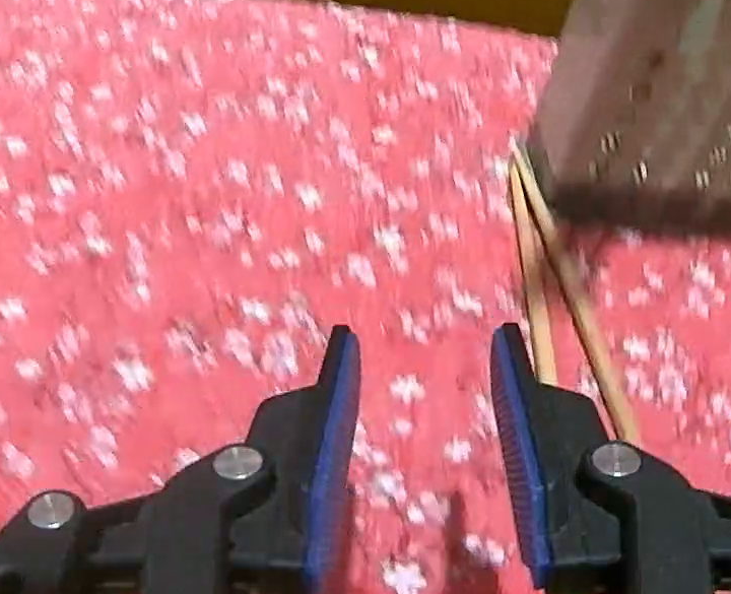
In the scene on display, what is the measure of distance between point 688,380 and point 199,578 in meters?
0.209

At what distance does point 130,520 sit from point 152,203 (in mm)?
184

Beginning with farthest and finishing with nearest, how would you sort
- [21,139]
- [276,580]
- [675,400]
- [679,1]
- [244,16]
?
[244,16] → [21,139] → [675,400] → [679,1] → [276,580]

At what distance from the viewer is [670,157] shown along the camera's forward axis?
235 millimetres

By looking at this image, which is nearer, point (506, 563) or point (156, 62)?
point (506, 563)

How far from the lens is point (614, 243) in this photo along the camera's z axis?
0.259 m

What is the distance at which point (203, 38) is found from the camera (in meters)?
0.316

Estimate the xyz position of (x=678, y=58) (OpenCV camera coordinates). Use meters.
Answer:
(0.112, -0.083, 0.192)

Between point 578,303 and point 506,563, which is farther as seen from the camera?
point 578,303

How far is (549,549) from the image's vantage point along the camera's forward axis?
0.230 feet

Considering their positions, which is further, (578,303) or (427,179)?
(427,179)

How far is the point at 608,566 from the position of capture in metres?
0.068

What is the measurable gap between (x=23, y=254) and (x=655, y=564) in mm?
232

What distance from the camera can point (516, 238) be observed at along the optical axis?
0.833 feet

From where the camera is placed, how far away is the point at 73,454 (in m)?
0.177

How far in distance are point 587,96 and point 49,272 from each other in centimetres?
21.4

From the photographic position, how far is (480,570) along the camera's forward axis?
0.172 meters

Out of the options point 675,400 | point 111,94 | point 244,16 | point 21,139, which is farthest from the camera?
point 244,16

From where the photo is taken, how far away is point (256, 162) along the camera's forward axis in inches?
10.38

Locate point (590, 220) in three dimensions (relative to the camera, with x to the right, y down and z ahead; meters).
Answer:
(0.100, -0.032, 0.263)

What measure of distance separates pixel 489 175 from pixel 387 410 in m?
0.128

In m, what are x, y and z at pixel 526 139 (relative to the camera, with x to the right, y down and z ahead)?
(0.076, -0.074, 0.283)

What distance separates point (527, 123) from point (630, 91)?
0.319 ft
